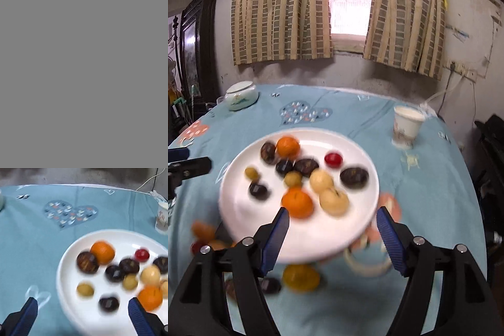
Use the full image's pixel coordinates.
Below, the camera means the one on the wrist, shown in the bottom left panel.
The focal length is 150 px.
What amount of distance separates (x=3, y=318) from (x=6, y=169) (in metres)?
1.06

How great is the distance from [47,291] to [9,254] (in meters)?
0.12

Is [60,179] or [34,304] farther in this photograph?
[60,179]

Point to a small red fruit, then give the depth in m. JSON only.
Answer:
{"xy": [141, 254], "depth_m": 0.287}

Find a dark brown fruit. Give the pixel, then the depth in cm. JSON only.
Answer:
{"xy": [87, 263], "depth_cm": 24.9}

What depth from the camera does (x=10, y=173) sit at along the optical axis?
874 mm

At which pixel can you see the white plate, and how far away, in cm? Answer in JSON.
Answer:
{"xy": [120, 330], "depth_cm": 19.6}

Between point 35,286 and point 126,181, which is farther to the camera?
point 126,181

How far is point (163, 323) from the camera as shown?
20.5 cm

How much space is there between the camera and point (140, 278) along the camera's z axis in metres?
0.27

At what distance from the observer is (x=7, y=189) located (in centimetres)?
52.1

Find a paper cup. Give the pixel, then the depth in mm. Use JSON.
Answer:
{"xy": [167, 220], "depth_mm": 364}

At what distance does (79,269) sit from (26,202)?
323 millimetres

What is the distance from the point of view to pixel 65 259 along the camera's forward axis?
9.99 inches

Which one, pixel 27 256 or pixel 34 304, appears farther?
pixel 27 256

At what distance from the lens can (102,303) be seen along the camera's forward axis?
0.21m

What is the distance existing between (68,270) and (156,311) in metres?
0.17

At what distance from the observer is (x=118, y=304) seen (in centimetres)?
20.9

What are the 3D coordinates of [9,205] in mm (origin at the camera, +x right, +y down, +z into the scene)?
(-246, -155, 426)

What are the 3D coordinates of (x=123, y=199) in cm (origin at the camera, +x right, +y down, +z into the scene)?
(14.7, -19.6, 51.4)

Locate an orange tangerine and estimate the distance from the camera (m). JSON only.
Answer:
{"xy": [103, 252], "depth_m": 0.263}

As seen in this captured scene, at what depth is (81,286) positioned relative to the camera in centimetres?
22.6
